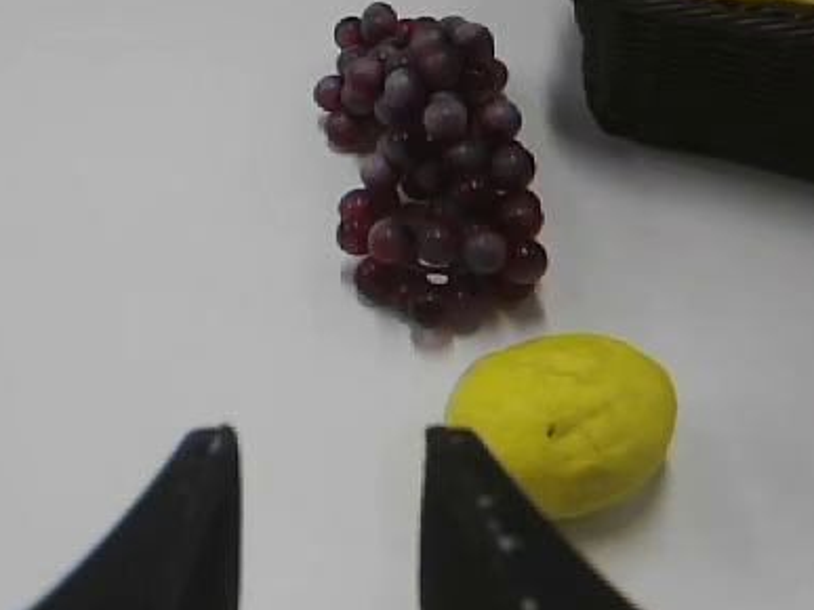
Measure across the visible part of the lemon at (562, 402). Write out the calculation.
Actual size ≈ 6.1 cm
Edge pixels: (504, 348), (650, 484)
Apparent size = √((650 - 504)² + (484 - 348)²) = 200 px
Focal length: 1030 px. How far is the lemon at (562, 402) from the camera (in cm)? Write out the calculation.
Depth = focal length × actual size / apparent size = 1030 × 6.1 / 200 = 31.4 cm
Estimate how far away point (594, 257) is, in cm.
43.0
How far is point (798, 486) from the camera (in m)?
0.354
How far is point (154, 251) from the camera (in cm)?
43.9
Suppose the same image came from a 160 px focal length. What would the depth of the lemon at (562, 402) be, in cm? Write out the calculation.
Depth = focal length × actual size / apparent size = 160 × 6.1 / 200 = 4.9 cm
